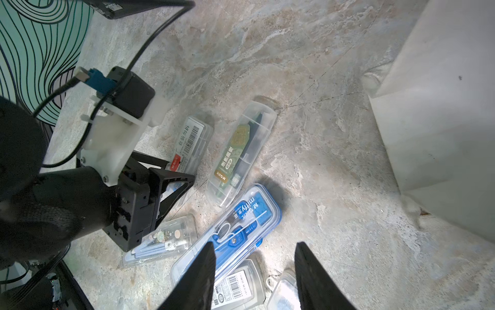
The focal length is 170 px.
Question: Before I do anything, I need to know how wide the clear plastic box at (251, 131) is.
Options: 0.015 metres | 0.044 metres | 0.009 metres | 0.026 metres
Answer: 0.044 metres

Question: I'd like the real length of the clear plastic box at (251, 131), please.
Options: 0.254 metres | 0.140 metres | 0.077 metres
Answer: 0.140 metres

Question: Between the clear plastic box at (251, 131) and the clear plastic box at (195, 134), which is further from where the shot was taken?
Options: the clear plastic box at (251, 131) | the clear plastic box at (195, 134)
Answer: the clear plastic box at (195, 134)

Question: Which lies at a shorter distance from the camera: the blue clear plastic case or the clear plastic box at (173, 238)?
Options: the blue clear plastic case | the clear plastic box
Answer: the blue clear plastic case

